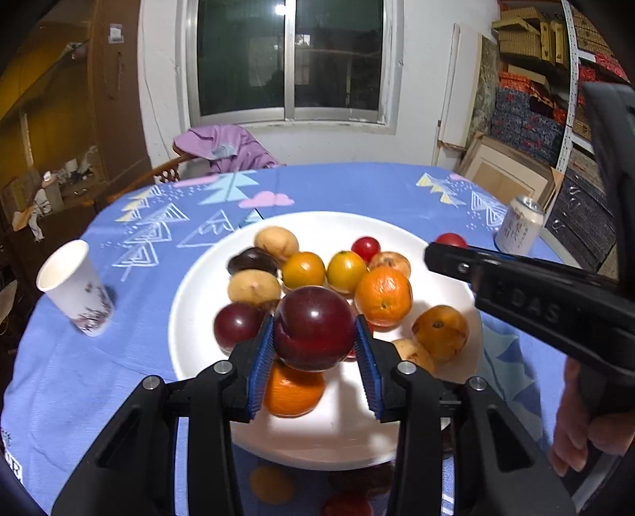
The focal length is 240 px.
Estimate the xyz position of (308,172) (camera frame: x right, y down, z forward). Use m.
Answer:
(-0.009, -0.175, 0.459)

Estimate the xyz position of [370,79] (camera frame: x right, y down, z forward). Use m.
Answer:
(0.322, -1.032, 1.079)

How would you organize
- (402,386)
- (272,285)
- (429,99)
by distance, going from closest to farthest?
(402,386)
(272,285)
(429,99)

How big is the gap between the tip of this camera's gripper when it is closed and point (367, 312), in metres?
0.06

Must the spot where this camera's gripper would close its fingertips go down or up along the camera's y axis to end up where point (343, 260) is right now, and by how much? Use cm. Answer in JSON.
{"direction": "up", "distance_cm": 3.5}

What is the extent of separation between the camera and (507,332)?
0.19 meters

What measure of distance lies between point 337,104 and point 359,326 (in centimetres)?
140.3

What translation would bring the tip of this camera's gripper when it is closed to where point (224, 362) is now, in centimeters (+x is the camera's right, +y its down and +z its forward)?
(-3.2, 0.1, -5.3)

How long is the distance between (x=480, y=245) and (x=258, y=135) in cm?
116.4

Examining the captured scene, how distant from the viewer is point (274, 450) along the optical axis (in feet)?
0.33

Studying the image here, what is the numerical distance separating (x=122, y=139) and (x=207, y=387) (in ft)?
4.10

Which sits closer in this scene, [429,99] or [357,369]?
[357,369]

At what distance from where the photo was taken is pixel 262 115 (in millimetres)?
1150

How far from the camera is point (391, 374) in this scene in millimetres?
75

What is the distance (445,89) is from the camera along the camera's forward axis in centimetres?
98.3

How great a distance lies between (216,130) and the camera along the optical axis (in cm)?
85.2

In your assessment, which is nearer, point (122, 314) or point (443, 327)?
point (443, 327)

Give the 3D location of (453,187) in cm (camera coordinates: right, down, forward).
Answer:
(30.5, -16.3, 45.5)

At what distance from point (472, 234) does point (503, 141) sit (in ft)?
4.11

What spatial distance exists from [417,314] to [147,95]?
4.753ft

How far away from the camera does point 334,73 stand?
1.04 m

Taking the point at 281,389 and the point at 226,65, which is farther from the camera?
the point at 226,65

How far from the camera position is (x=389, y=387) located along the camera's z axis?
7.0cm

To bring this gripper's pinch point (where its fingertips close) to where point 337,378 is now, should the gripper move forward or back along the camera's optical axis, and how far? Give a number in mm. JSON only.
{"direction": "forward", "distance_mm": 31}

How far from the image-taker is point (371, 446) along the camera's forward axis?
4.31 inches

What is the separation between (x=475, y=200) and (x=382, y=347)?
0.48 meters

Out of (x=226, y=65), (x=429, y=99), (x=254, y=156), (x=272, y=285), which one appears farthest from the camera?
(x=429, y=99)
